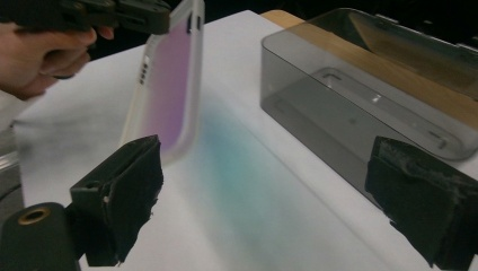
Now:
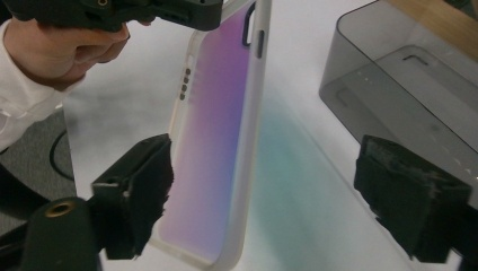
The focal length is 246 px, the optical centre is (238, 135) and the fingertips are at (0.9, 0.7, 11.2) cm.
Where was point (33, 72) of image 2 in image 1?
out of view
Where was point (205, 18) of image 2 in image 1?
[158, 22]
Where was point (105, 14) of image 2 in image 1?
[79, 14]
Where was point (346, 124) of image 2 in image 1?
[286, 127]
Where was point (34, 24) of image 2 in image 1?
[11, 29]
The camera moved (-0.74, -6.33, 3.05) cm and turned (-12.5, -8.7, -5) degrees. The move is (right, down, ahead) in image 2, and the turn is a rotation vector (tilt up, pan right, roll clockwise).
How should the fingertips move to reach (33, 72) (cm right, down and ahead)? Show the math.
Match in image 1: out of view, so can't triangulate
Depth by eye ~ 19.6 cm
Right of the camera ~ -16.5 cm
Down from the camera ~ -5.0 cm
From the fingertips = (right, down, depth) - fingertips = (-16.5, -5.0, 19.6) - (0.9, 0.7, 11.2) = (-17.4, -5.7, 8.4) cm
If I closed now, would that point be between the fingertips? no
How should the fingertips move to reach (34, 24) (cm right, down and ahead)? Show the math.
Match in image 1: (11, 29)
Lens distortion: small
Without the rotation = (11, 29) rotated by (12.5, 8.7, 5) degrees = (61, -43)
Parallax in y = -43 - 24 = -67 px
Pixels from centre = -43 - 135 = -178 px
Depth = (focal length * move down - pixels from centre * move ahead) / parallax = (246 * (-6.33) - (-178) * 3.05) / (-67) = (-1557.18 - (-542.9)) / (-67) = -1014.28 / (-67) = 15.1 cm
Right of the camera = (x - centre x) * depth / focal length = (34 - 238) * 15.1 / 246 = -12.5 cm
Down from the camera = (y - centre y) * depth / focal length = (24 - 135) * 15.1 / 246 = -6.8 cm
From the fingertips = (right, down, depth) - fingertips = (-12.5, -6.8, 15.1) - (0.9, 0.7, 11.2) = (-13.4, -7.5, 3.9) cm
If I closed now, would that point be between the fingertips? no
